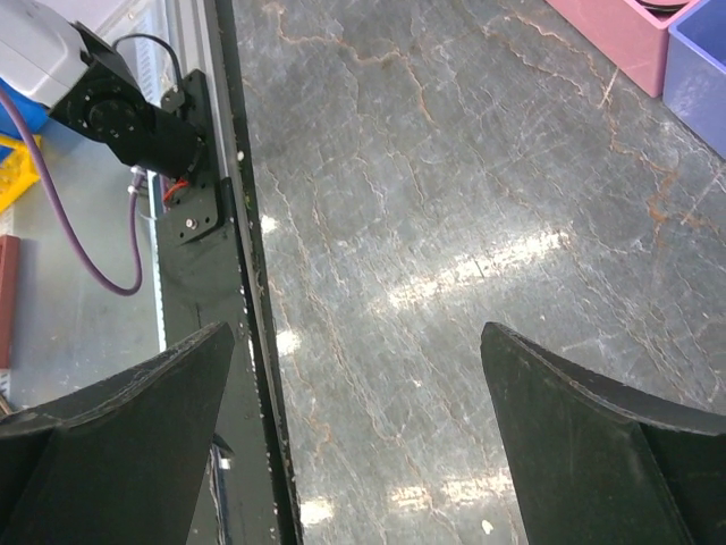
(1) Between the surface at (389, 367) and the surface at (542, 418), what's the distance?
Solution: 23.1 cm
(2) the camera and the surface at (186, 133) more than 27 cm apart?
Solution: Yes
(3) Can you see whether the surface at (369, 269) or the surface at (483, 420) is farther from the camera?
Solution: The surface at (369, 269)
